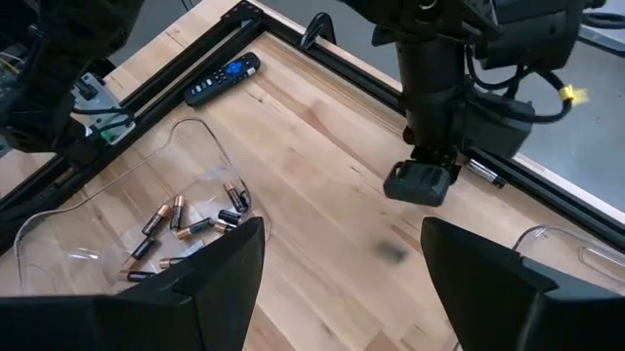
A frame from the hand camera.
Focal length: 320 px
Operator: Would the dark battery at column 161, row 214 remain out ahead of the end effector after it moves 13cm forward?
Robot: Yes
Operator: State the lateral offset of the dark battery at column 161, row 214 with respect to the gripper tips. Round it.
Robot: 23cm left
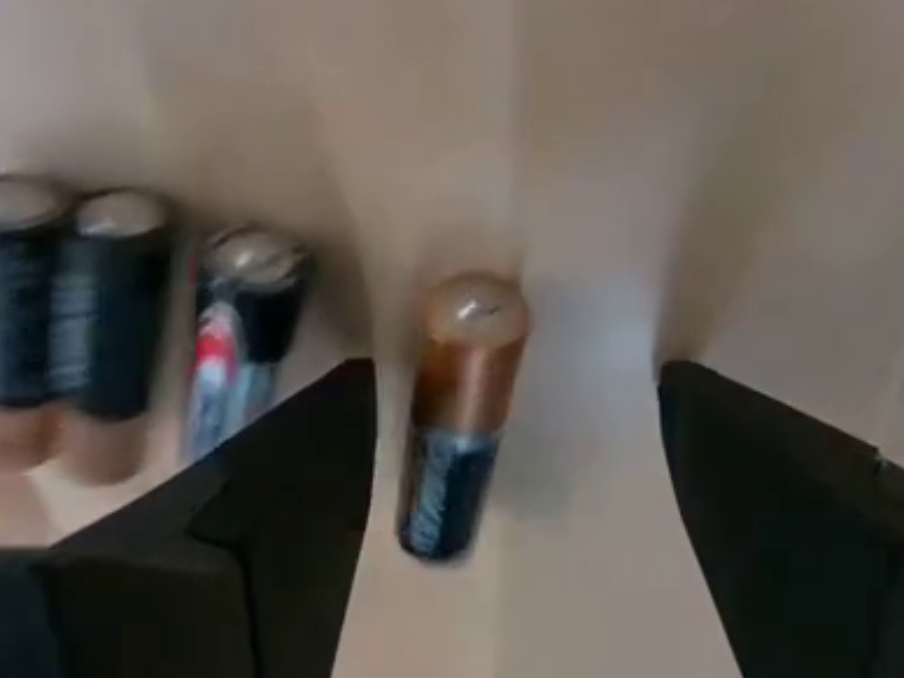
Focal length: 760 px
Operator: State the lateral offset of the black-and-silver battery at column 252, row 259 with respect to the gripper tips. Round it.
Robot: 4cm left
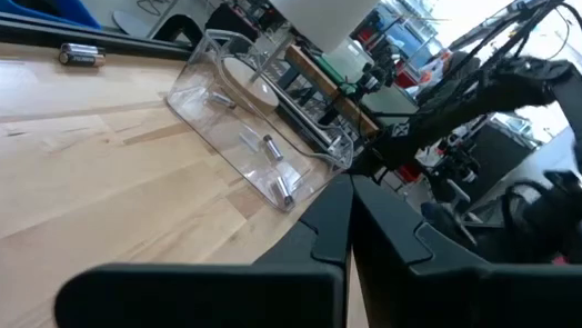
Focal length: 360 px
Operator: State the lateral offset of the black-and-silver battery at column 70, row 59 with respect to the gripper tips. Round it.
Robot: 28cm left
